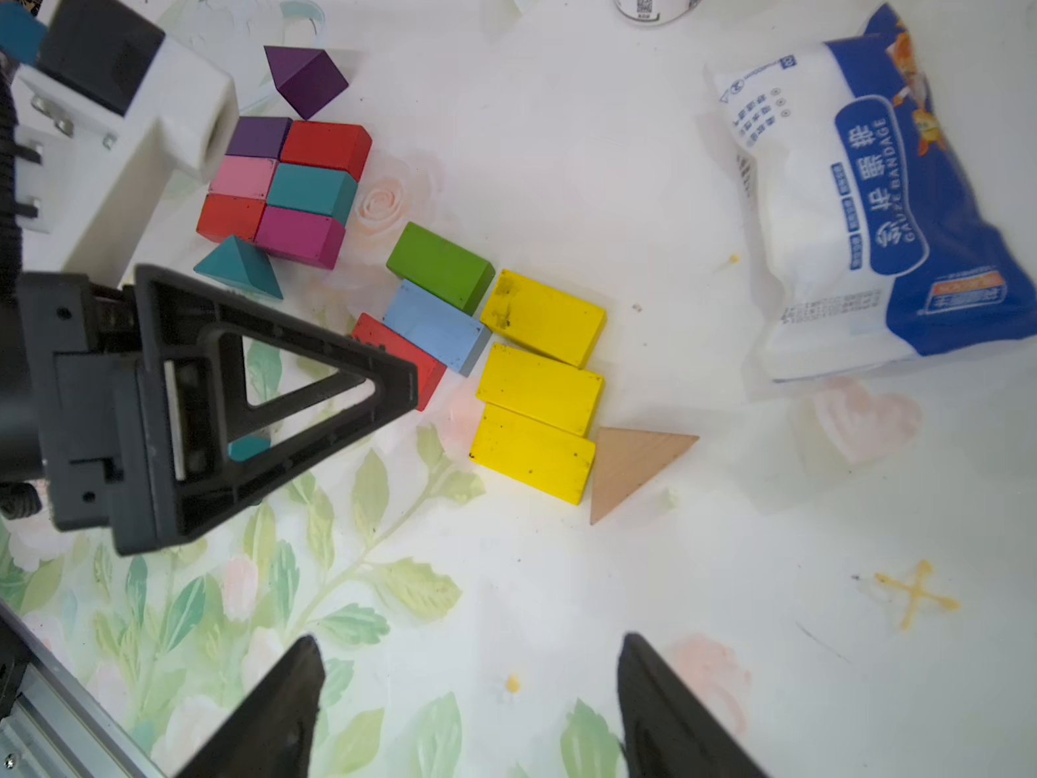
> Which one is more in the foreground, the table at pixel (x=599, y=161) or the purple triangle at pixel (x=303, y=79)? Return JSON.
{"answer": "table"}
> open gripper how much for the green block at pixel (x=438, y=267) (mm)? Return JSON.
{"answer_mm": 30}
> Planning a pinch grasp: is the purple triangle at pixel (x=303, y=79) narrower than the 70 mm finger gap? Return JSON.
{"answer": true}
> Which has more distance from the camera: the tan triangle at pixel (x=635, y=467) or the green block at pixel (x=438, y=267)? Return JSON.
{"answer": "green block"}
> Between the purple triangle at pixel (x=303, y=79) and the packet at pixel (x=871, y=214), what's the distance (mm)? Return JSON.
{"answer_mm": 330}
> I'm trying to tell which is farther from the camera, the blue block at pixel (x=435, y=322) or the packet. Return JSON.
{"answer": "blue block"}
